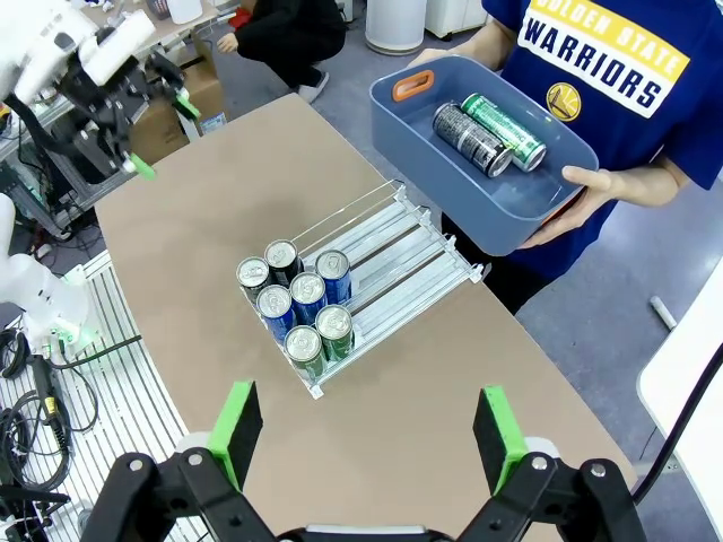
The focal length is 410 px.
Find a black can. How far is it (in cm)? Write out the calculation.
Location: (285, 262)
Endpoints: (270, 269), (299, 257)
Span in the image = √((299 − 270)² + (269 − 257)²) = 31 px
Physical span ≈ 5.0 cm
Distance = focal length × physical span ÷ span in the image = 410 × 5.0 ÷ 31 = 66.1 cm
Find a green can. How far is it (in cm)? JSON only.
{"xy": [528, 149], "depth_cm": 50.1}
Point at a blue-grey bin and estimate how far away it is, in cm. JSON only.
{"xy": [498, 211], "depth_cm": 44.3}
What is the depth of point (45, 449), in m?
0.697
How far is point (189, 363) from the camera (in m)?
0.681
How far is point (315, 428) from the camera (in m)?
0.636
